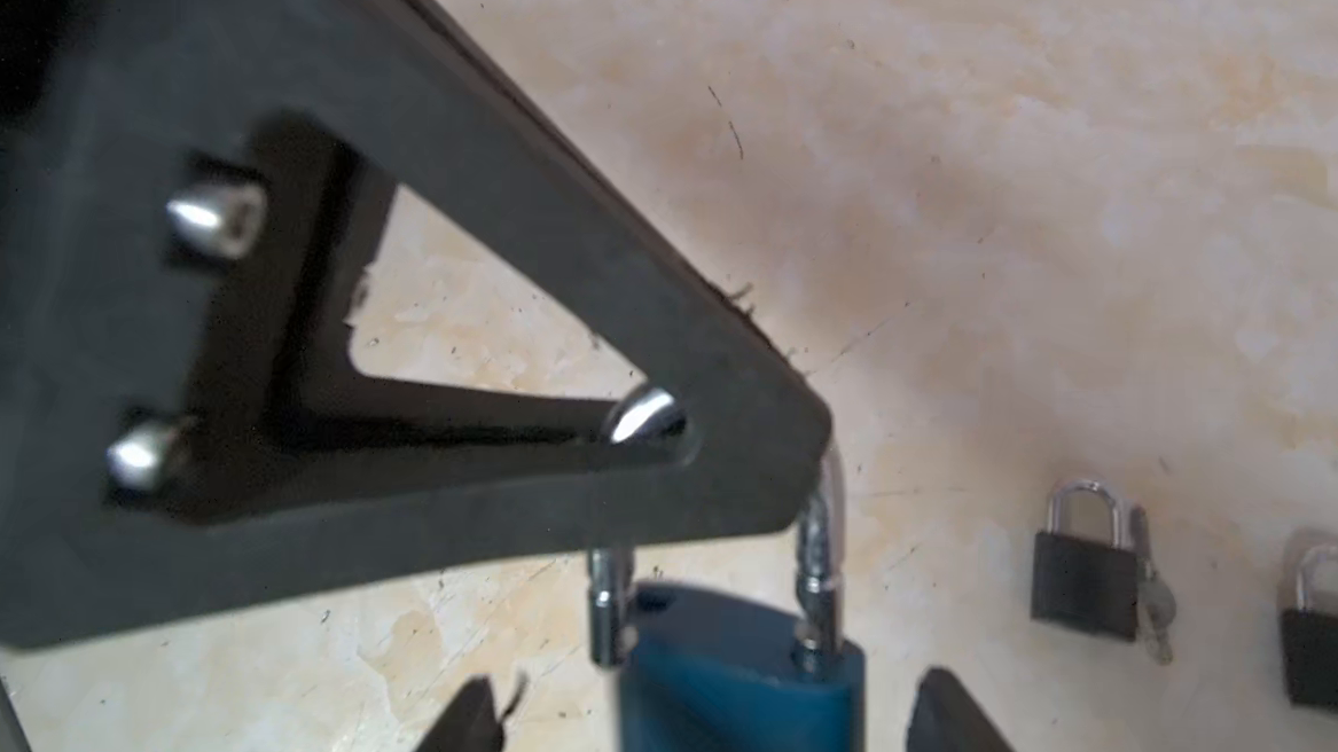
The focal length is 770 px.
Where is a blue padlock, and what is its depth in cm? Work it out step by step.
Pixel: (741, 681)
Edges: (617, 720), (864, 690)
Apparent size = sqrt((864 - 617)^2 + (720 - 690)^2) = 249 px
Real size: about 3.1 cm
Distance = focal length * real size / apparent size = 770 * 3.1 / 249 = 9.6 cm
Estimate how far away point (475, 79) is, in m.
0.07
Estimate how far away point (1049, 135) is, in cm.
35.1
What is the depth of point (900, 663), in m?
0.27
